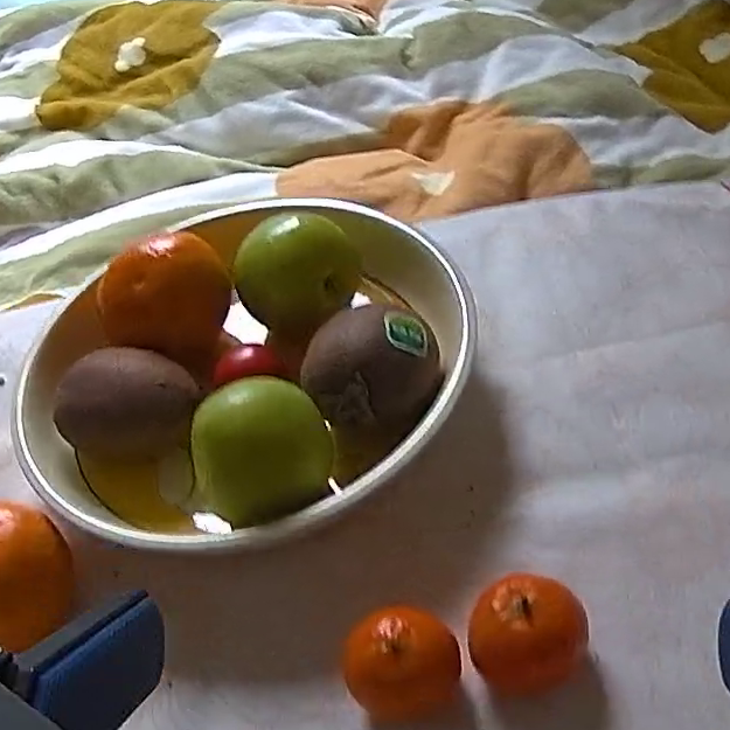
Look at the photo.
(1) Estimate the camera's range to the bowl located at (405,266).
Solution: From the viewpoint of this photo, the bowl located at (405,266) is 39.7 centimeters away.
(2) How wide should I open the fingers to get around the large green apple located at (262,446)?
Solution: Width-wise, the large green apple located at (262,446) comes in at 4.9 centimeters.
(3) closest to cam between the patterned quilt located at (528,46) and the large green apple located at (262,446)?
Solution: Of the patterned quilt located at (528,46) and the large green apple located at (262,446), the lower depth value goes to the large green apple.
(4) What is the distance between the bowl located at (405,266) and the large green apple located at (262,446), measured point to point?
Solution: distance from the bowl located at (405,266) to the large green apple located at (262,446) is roughly 13.5 centimeters
